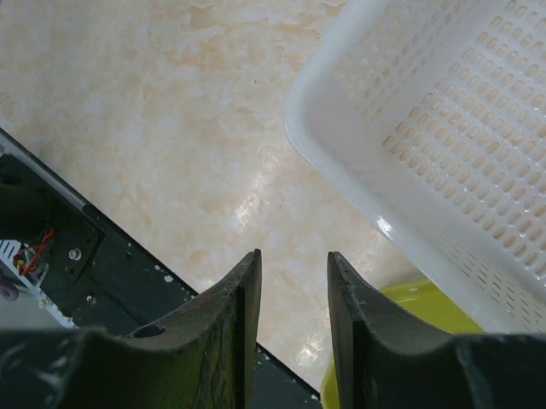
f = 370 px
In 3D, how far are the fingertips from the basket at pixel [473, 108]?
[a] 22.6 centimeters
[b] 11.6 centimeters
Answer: [a]
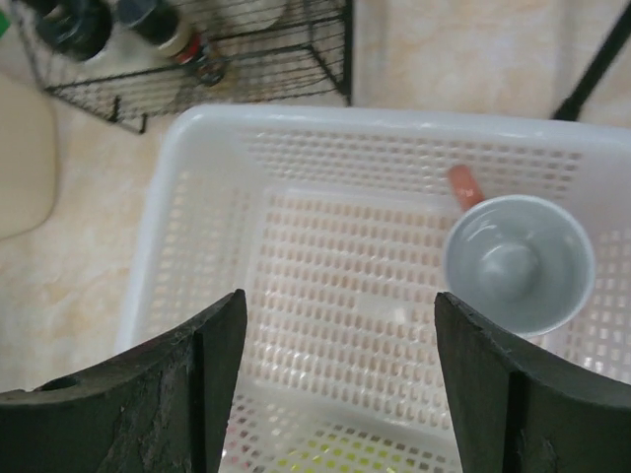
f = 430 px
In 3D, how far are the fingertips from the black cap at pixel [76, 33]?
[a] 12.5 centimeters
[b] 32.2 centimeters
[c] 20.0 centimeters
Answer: [b]
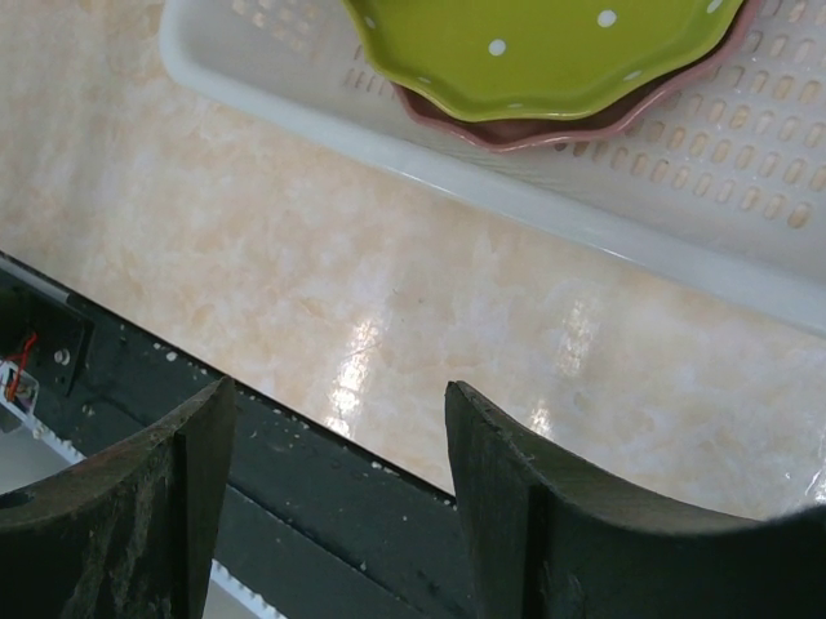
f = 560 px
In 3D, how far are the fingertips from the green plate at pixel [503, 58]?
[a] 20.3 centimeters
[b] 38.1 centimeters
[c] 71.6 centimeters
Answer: [a]
